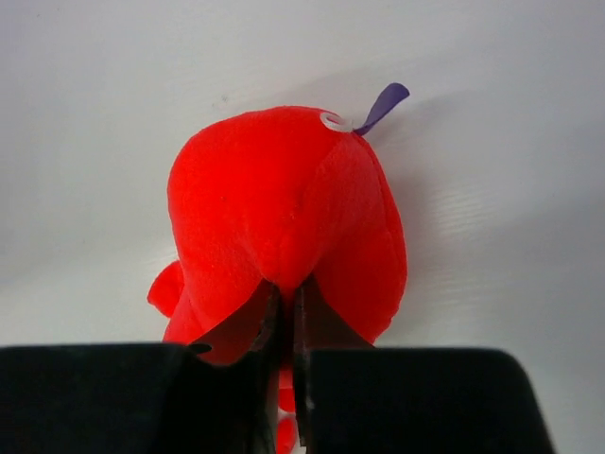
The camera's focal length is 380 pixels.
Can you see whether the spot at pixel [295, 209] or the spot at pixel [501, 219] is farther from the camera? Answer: spot at pixel [501, 219]
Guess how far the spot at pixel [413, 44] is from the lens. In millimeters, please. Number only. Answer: 197
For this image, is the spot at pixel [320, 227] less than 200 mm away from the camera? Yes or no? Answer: yes
